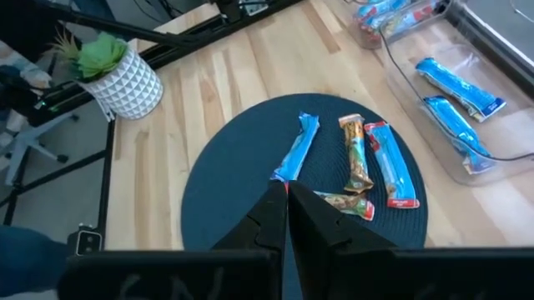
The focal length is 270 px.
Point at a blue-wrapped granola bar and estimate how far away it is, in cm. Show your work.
Position in the image: (482, 104)
Edges: (416, 66), (495, 112)
Apparent size = sqrt((495 - 416)^2 + (112 - 66)^2) = 91 px
Physical size: about 12.7 cm
Depth = focal length * physical size / apparent size = 270 * 12.7 / 91 = 37.7 cm
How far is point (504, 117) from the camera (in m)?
0.375
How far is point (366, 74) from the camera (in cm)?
48.4
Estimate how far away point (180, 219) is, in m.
0.463
